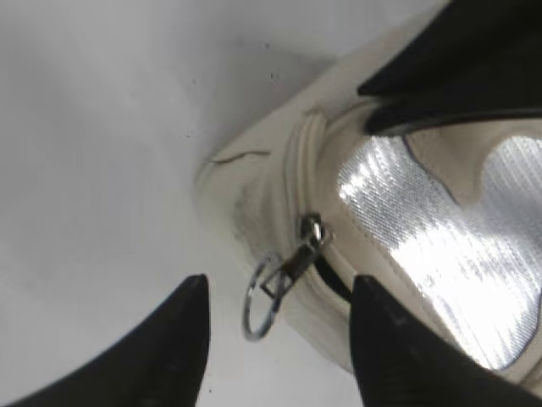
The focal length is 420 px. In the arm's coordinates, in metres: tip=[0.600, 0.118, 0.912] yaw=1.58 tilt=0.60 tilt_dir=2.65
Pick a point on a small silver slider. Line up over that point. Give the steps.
Small silver slider: at (312, 233)
Going straight down, the gripper lands at: (203, 280)
Gap right in the picture ≈ 0.009 m
Gap up in the picture ≈ 0.023 m
Picture right, in the arm's axes = (cos(yaw), sin(yaw)) = (cos(1.58), sin(1.58)) = (-0.009, 1.000)
Picture up, in the arm's axes = (-sin(yaw), cos(yaw)) = (-1.000, -0.009)
Move = gap right × picture right + gap up × picture up = 0.009 × (-0.009, 1.000) + 0.023 × (-1.000, -0.009) = (-0.023, 0.009) m
Goal = tip + move = (0.600, 0.118) + (-0.023, 0.009) = (0.577, 0.127) m
Distance to move = √((-0.023)² + 0.009²) = 0.025 m
Lined up before the move (within 0.02 m)? 0.025 ≥ 0.02, so no
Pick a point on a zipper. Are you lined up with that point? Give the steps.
Zipper: at (297, 182)
Going straight down, the gripper lands at: (203, 280)
Gap right in the picture ≈ 0.005 m
Gap up in the picture ≈ 0.039 m
Picture right, in the arm's axes = (cos(yaw), sin(yaw)) = (cos(1.58), sin(1.58)) = (-0.009, 1.000)
Picture up, in the arm's axes = (-sin(yaw), cos(yaw)) = (-1.000, -0.009)
Move = gap right × picture right + gap up × picture up = 0.005 × (-0.009, 1.000) + 0.039 × (-1.000, -0.009) = (-0.039, 0.005) m
Goal = tip + move = (0.600, 0.118) + (-0.039, 0.005) = (0.561, 0.123) m
Distance to move = √((-0.039)² + 0.005²) = 0.039 m
Lined up (within 0.02 m)? 0.039 ≥ 0.02, so no
